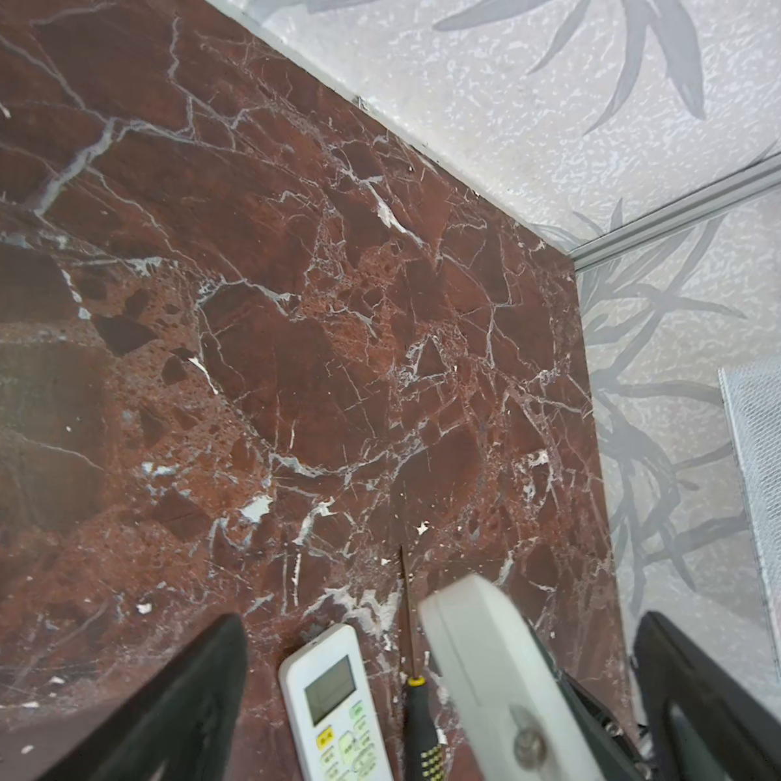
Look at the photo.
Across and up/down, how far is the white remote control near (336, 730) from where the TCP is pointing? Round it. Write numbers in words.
left: seven centimetres, down: twenty-three centimetres

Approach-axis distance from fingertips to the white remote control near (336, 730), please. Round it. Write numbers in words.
eleven centimetres

